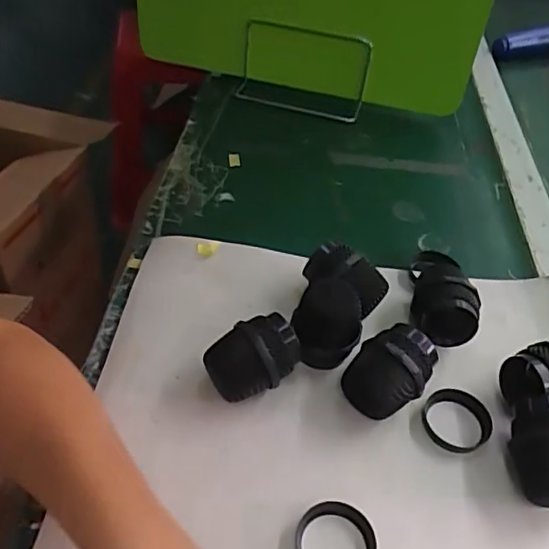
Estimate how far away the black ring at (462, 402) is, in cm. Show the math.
Opposite edges: (421, 420), (492, 420)
True size ≈ 4.7 cm
Apparent size = 492 - 421 = 71 px
Focal length ≈ 560 px
Depth = focal length * true size / apparent size = 560 * 4.7 / 71 = 37.1 cm
